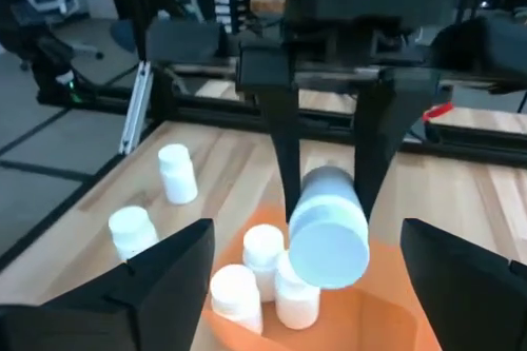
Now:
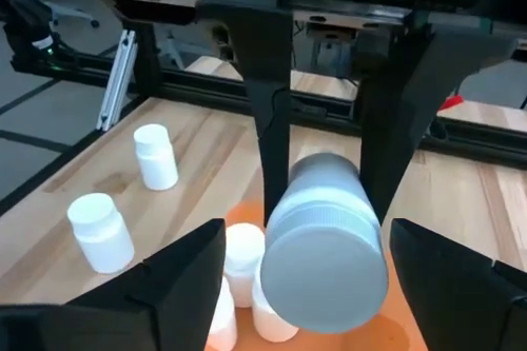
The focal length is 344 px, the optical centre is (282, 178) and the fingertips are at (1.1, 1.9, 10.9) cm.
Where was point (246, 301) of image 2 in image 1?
[270, 294]
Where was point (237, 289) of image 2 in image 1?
[262, 283]
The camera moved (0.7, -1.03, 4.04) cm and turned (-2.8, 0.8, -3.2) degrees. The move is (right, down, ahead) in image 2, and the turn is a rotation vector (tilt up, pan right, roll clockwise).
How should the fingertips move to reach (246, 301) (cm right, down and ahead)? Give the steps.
Same point in image 1: (270, 294)
Lens distortion: small
Corrected for the turn = (270, 294) rotated by (2.8, -0.8, 3.2) degrees = (260, 275)
Parallax in y = 275 - 301 = -26 px
Pixels from centre = 275 - 178 = 97 px
Depth = (focal length * move down - pixels from centre * move ahead) / parallax = (344 * (-1.03) - 97 * 4.04) / (-26) = (-354.32 - 391.88) / (-26) = -746.2 / (-26) = 28.7 cm
Right of the camera = (x - centre x) * depth / focal length = (246 - 282) * 28.7 / 344 = -3.0 cm
Down from the camera = (y - centre y) * depth / focal length = (301 - 178) * 28.7 / 344 = 10.3 cm
Offset = (right, down, depth) - fingertips = (-3.0, 10.3, 28.7) - (1.1, 1.9, 10.9) = (-4.1, 8.4, 17.8) cm
Between the fingers? no
